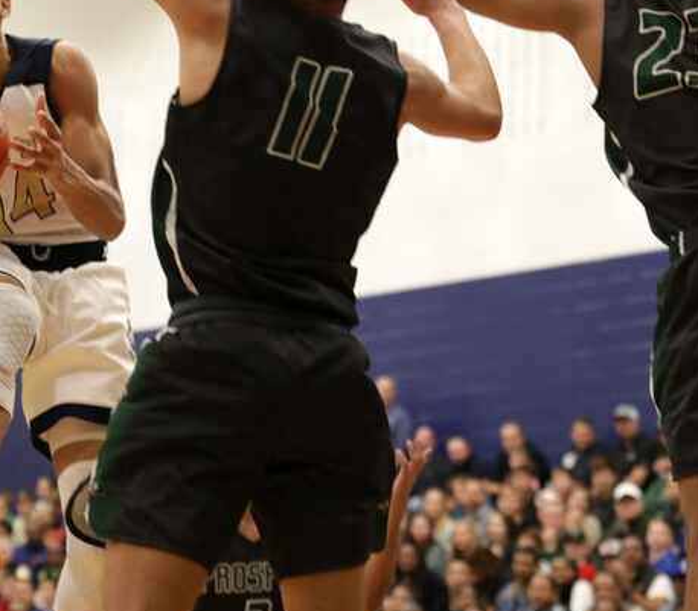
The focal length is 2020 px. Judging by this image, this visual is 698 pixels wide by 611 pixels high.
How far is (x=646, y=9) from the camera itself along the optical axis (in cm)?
545

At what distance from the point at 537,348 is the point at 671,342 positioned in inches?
642

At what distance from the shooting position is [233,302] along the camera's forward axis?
4647mm

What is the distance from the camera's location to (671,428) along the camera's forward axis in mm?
5154

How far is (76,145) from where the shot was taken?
21.3ft

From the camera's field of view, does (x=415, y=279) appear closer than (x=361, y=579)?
No

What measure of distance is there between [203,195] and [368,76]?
498mm

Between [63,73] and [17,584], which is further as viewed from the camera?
[17,584]

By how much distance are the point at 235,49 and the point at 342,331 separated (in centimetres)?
70

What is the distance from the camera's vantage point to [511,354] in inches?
857

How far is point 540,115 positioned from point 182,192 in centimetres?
1731

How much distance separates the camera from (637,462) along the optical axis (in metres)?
18.7

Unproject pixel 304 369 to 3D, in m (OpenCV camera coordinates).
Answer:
(-0.10, 0.15, 4.59)

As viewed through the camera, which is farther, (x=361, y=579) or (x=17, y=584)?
(x=17, y=584)

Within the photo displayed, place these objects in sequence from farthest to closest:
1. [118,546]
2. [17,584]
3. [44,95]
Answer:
1. [17,584]
2. [44,95]
3. [118,546]

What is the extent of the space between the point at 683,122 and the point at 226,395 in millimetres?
1570

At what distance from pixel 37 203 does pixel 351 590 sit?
2395 millimetres

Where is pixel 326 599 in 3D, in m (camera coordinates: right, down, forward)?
(-0.05, 0.68, 4.68)

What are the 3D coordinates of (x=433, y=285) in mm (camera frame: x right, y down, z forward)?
(958, -224, 22799)

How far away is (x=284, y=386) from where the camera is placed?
457cm

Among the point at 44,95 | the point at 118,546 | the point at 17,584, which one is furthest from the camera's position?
the point at 17,584

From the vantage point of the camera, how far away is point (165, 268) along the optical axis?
494 cm

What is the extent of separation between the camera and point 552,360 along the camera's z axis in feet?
69.9
